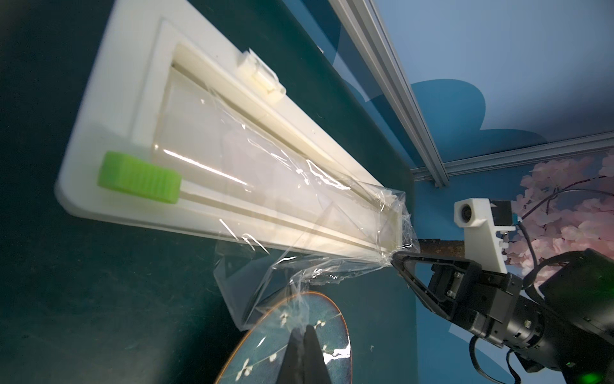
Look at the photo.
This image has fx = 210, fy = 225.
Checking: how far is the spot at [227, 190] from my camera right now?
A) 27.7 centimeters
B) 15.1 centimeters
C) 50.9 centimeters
B

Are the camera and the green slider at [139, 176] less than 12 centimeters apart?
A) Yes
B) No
A

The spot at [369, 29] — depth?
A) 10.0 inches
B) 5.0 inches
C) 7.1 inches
A

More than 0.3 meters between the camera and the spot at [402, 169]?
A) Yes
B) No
A

